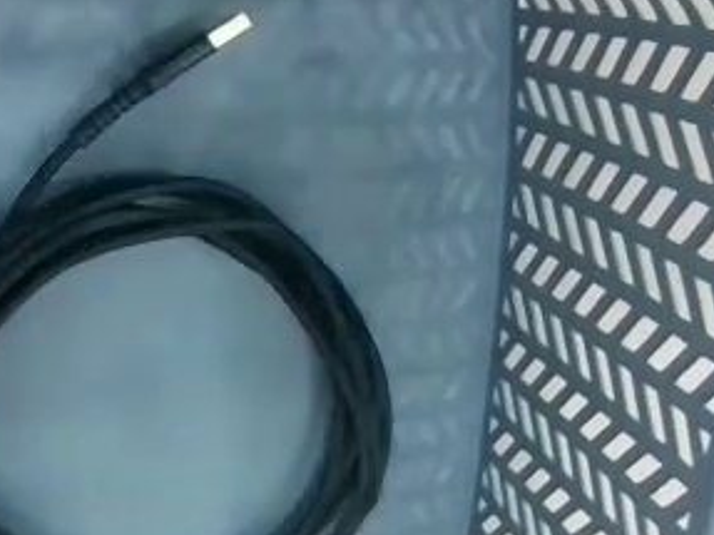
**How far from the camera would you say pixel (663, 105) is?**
~22.1 cm.

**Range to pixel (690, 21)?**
~20.5 cm.

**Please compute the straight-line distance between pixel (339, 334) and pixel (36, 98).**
~11.7 cm.

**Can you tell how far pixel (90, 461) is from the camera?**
~28.6 cm.

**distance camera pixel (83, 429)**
~28.1 cm.

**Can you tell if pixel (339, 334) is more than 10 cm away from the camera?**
Yep.

